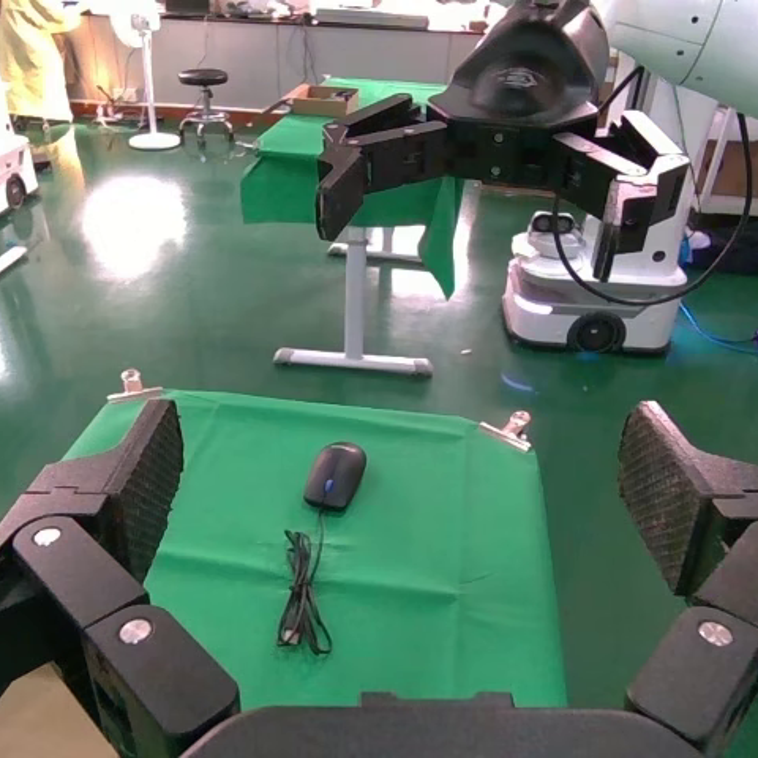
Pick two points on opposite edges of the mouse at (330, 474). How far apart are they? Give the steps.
Actual size ~ 5.9 cm
Edges: (311, 467), (359, 485)
Apparent size = sqrt((359 - 311)**2 + (485 - 467)**2) = 51 px
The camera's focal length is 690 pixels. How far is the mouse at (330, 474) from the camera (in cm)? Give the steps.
Depth = focal length * actual size / apparent size = 690 * 5.9 / 51 = 79.8 cm
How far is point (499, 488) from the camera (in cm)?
82.9
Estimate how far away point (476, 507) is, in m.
0.802
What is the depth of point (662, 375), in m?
2.388
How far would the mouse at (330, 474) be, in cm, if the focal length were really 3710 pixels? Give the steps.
Depth = focal length * actual size / apparent size = 3710 * 5.9 / 51 = 429.2 cm
